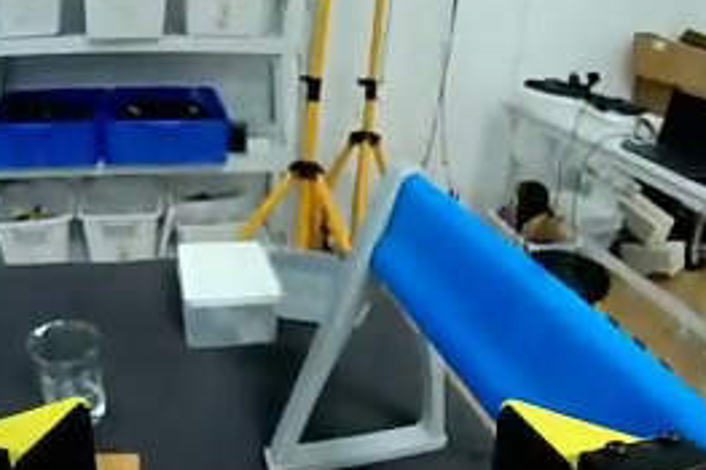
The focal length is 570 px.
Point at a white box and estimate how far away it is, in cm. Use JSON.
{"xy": [229, 291], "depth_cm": 60.1}
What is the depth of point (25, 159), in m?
1.701
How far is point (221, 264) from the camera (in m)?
0.650
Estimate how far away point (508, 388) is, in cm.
23.3
